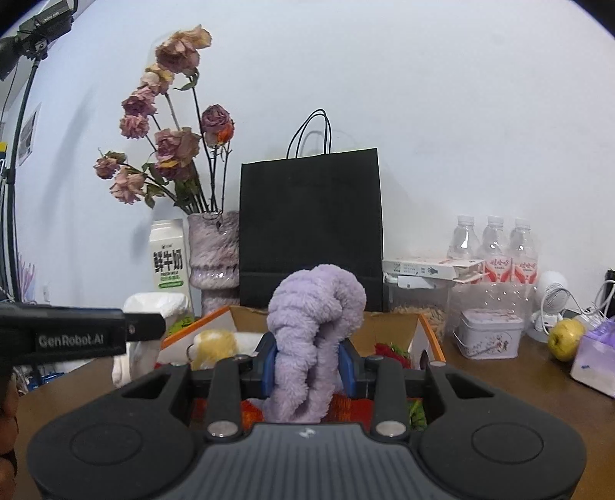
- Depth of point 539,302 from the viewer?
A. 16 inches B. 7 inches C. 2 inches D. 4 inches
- A.
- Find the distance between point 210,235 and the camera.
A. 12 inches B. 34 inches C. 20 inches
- C.
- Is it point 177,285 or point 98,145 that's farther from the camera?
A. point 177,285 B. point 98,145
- B.
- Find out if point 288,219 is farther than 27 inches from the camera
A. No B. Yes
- A.
